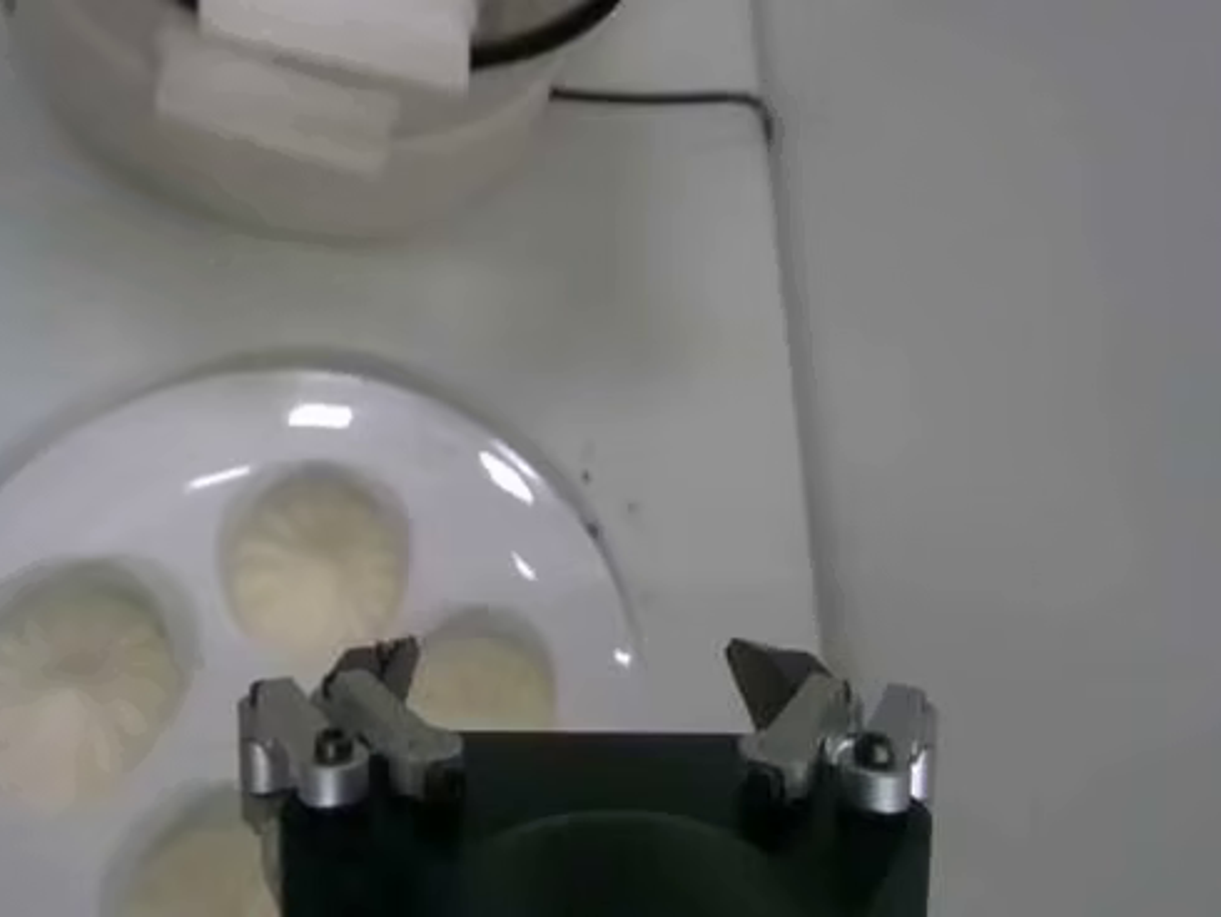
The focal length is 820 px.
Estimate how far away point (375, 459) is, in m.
0.393
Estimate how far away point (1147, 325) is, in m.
0.339
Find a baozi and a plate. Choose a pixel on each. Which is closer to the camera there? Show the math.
Baozi: at (317, 554), depth ≈ 37.6 cm
Plate: at (554, 539), depth ≈ 41.5 cm
Comparison: 37.6 < 41.5
Answer: baozi
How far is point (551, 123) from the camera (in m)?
0.491
